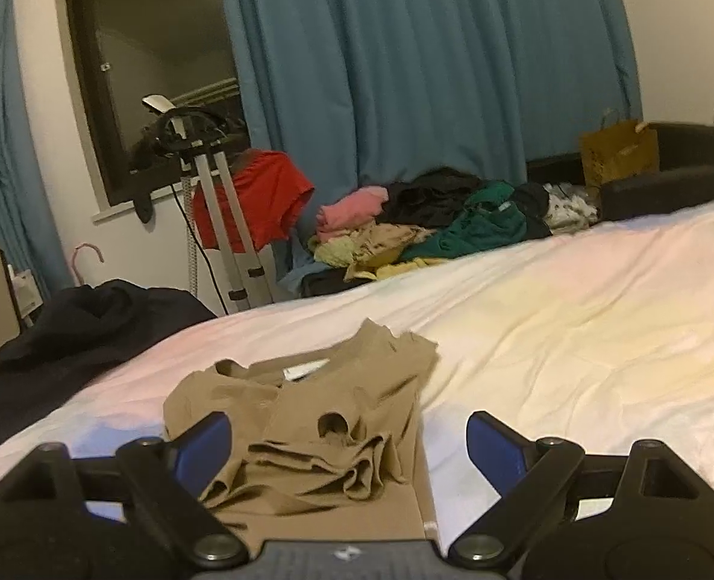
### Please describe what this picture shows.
A two-jawed gripper is positioned before a crumpled tan garment on a bed, with a heap of assorted clothes, a tripod-like stand and curtains in the background.

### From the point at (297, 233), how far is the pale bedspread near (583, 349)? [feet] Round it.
4ft

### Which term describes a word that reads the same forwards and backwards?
A palindrome

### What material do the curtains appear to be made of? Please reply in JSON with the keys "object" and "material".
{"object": "curtains", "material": "fabric"}

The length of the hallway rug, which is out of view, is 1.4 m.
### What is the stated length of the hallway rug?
1.4 m

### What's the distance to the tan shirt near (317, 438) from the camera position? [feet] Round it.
1ft

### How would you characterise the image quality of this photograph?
The image is somewhat soft and grainy, although the main objects remain recognisable.

